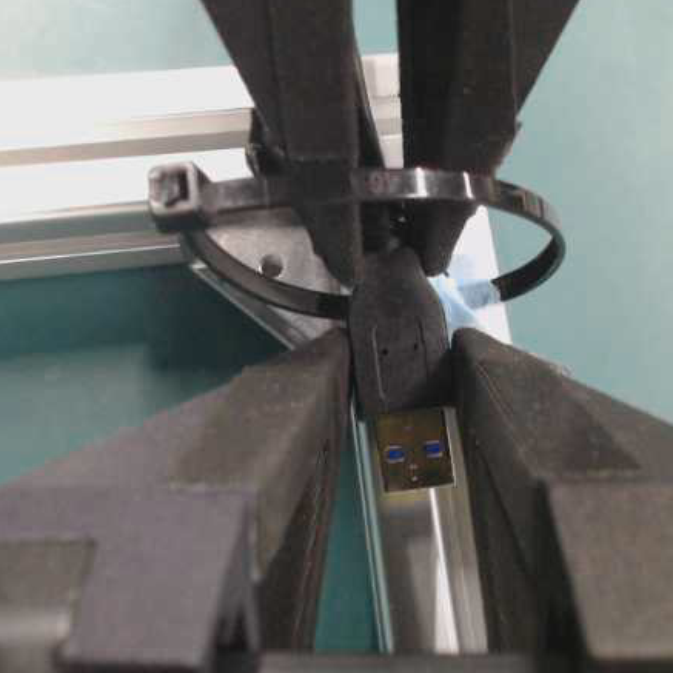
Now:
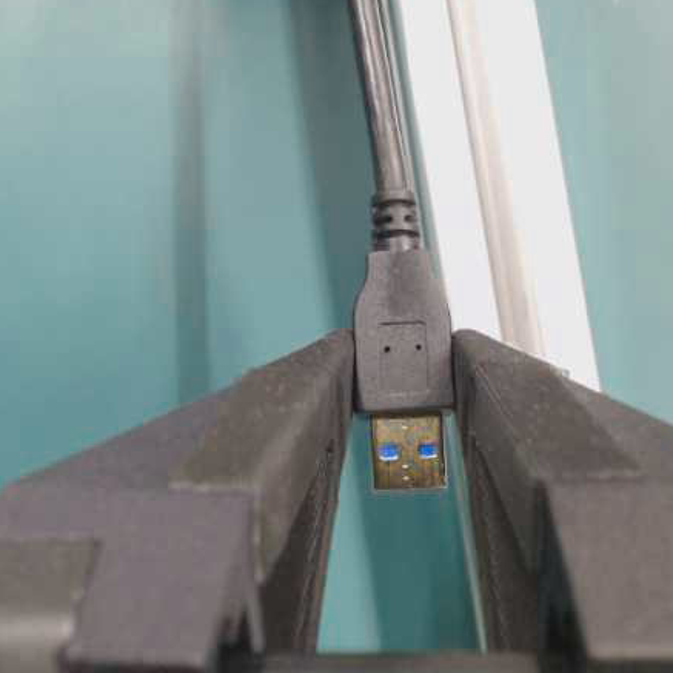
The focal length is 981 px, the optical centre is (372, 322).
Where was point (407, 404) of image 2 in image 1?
moved
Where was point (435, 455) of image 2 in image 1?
moved
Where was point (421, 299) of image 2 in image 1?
moved
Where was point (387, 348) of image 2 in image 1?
moved
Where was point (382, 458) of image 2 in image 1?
moved
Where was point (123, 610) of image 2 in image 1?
on the gripper
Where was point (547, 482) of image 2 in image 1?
on the gripper
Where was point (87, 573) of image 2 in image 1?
on the gripper
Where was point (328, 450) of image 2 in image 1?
on the gripper
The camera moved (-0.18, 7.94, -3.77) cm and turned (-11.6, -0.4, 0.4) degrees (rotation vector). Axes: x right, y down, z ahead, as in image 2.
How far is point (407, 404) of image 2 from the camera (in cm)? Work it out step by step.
Same point in image 1: it moved, so can't triangulate
Estimated depth ≈ 14.0 cm
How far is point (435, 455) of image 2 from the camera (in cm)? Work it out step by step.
Same point in image 1: it moved, so can't triangulate
Estimated depth ≈ 14.3 cm
